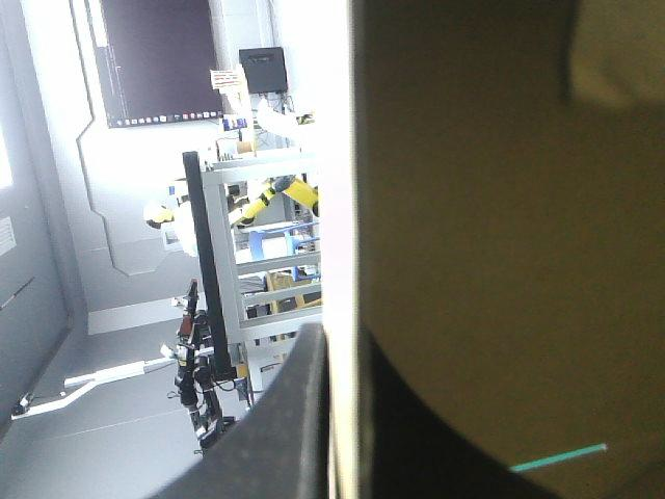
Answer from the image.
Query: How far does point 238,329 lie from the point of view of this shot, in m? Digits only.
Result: 1.74
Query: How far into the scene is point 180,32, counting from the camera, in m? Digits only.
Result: 4.58
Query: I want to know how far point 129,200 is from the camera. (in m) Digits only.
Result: 4.87
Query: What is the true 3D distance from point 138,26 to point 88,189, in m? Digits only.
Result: 1.53
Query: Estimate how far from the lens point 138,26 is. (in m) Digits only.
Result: 4.49
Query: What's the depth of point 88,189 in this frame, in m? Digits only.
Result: 4.75
